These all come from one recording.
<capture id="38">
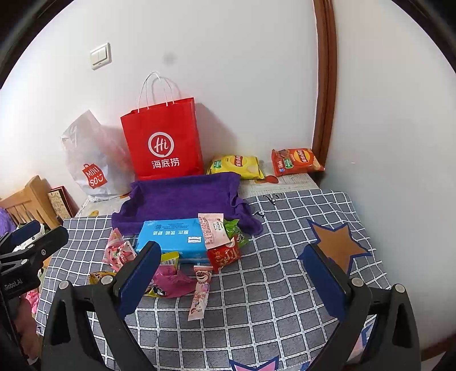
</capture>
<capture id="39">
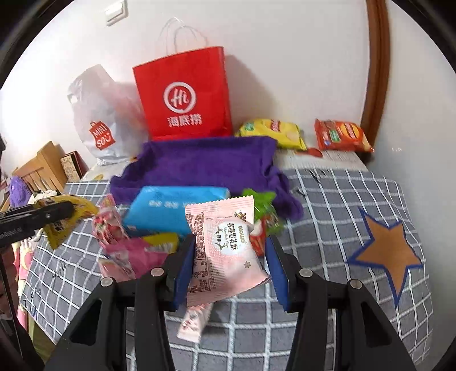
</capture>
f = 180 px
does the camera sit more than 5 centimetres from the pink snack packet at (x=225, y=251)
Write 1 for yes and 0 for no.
1
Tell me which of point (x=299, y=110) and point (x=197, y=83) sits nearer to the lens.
Point (x=197, y=83) is the nearer one.
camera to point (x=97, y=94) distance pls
It's about 30.6 centimetres away.
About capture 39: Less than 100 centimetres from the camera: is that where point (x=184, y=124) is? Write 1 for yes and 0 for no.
1
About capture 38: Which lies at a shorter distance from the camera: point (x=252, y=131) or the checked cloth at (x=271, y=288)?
It looks like the checked cloth at (x=271, y=288) is nearer.
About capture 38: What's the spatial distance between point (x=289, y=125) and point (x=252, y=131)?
~14.7 centimetres
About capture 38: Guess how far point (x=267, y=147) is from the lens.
Estimated at 65.8 centimetres.
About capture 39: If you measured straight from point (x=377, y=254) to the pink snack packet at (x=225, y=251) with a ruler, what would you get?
I get 26.5 centimetres.
